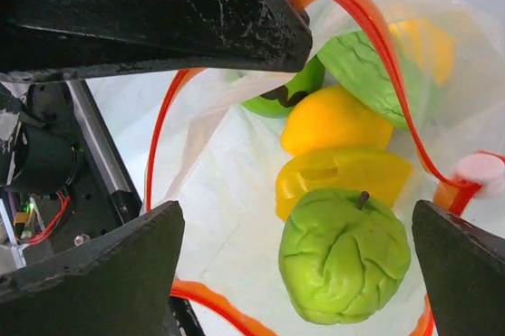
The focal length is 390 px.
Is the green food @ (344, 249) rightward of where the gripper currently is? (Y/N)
Y
